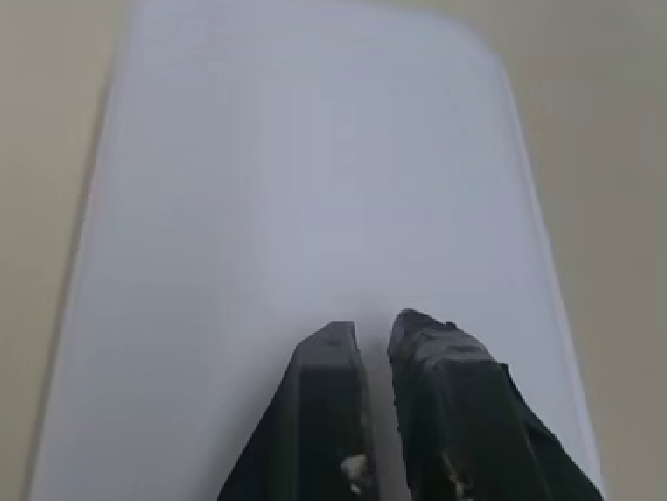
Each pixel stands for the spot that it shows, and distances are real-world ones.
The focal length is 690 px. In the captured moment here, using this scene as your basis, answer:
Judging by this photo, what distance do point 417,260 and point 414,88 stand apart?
3.9 centimetres

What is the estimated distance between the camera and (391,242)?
0.114 m

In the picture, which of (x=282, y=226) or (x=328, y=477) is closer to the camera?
(x=328, y=477)

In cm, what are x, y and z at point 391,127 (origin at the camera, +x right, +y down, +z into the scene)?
(1.0, -2.2, 12.8)

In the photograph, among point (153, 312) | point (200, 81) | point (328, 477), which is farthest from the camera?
point (200, 81)

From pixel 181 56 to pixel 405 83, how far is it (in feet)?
0.138

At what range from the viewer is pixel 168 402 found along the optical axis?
0.297ft

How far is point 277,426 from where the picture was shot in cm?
7.1

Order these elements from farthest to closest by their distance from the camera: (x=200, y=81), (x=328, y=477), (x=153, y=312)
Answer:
(x=200, y=81) > (x=153, y=312) > (x=328, y=477)

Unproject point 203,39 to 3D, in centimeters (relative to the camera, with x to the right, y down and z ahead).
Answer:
(-2.4, -3.9, 12.8)

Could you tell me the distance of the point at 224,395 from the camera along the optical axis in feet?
0.304

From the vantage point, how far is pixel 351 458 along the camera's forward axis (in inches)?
2.56

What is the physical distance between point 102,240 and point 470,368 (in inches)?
2.34

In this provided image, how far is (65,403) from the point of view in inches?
3.57

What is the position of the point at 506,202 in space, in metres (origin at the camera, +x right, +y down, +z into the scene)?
(0.031, -0.009, 0.127)

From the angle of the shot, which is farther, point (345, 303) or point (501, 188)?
point (501, 188)

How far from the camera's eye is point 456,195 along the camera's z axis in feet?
0.406

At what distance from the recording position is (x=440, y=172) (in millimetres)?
125

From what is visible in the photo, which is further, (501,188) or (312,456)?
(501,188)

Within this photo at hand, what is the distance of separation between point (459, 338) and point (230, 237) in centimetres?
4.2

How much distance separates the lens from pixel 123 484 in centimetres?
8.4
